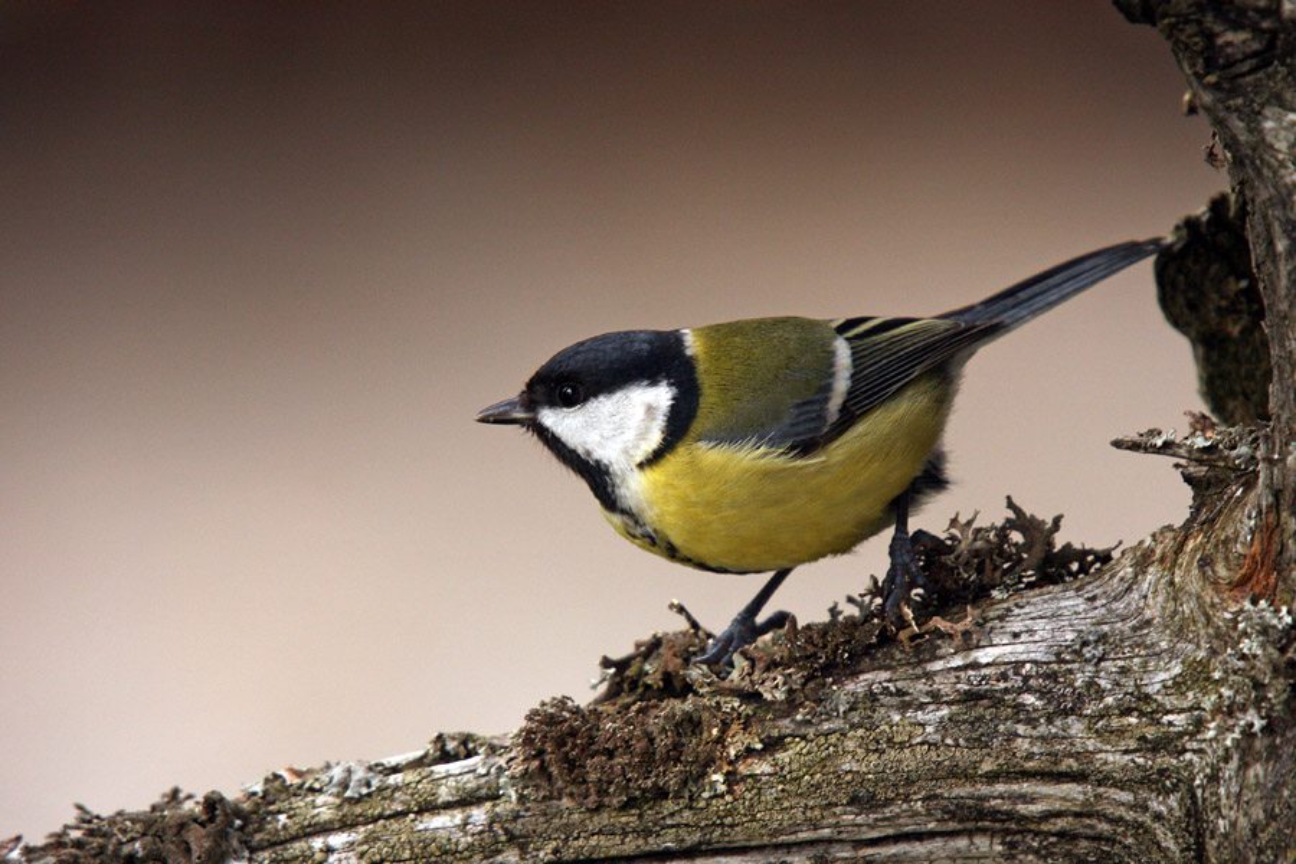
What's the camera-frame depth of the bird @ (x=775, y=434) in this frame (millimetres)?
304 millimetres
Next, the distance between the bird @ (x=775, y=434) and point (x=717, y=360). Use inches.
1.1 inches
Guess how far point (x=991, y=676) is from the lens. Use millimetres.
262 millimetres
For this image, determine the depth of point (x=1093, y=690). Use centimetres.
25.5 centimetres
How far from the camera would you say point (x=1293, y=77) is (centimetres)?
22.4 centimetres
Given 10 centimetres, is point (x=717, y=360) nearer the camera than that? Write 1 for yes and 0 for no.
0
